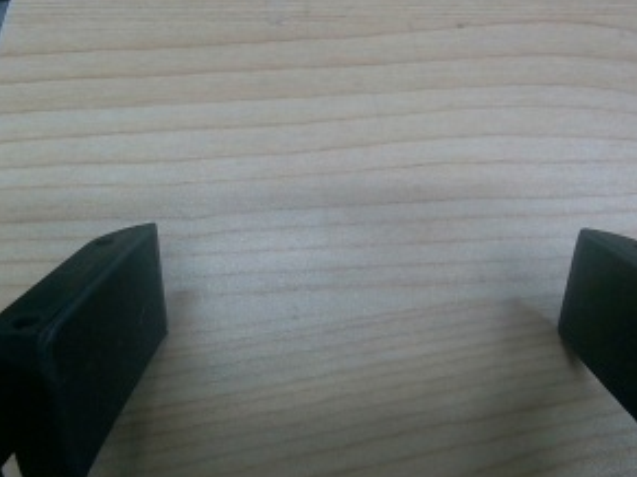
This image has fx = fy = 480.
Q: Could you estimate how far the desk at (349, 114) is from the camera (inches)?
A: around 5.6 in
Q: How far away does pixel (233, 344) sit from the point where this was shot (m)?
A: around 0.115 m
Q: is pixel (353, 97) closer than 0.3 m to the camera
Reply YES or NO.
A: YES
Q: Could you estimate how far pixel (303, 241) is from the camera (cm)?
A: around 12.7 cm
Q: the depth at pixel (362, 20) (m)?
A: around 0.159 m
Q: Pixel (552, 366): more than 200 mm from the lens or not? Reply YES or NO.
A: NO
